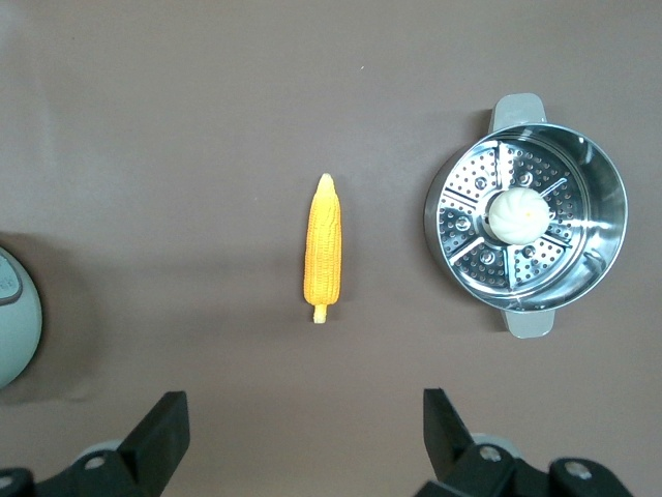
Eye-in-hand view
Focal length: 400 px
**How much lateral travel brings the tool tip in line with the corn at 325,237?**
Roughly 0.003 metres to the right.

**how far is the corn at 325,237 off the gripper line vertically in the hand cam**
It's 0.033 metres up.

**The corn at 325,237: still ahead of the fingertips after they advance 0.2 metres in the direction they face? True or false?**
true

